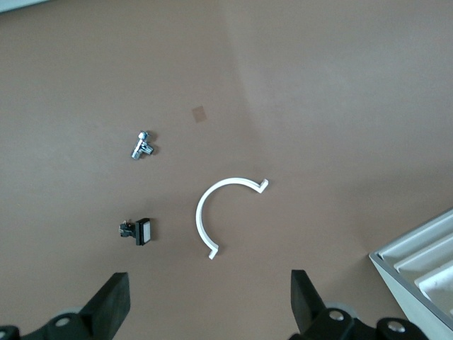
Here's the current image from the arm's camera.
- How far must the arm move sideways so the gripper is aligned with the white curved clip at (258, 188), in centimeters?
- right by 6.9 centimeters
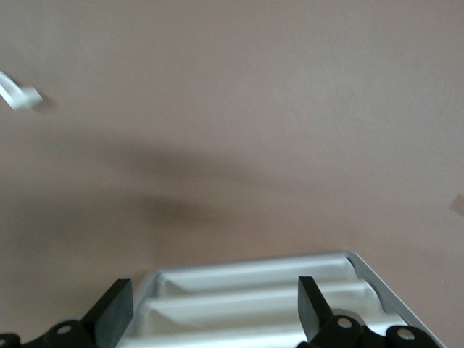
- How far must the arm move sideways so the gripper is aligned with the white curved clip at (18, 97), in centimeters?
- left by 24.7 centimeters
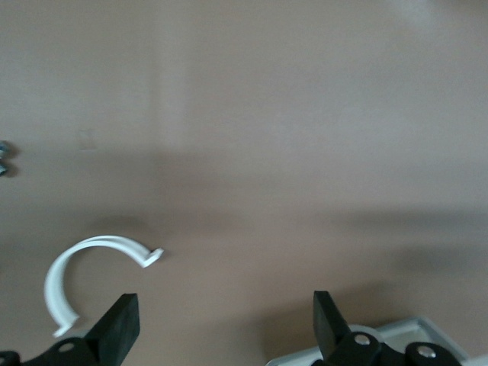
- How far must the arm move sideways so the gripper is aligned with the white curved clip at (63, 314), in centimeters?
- left by 26.4 centimeters
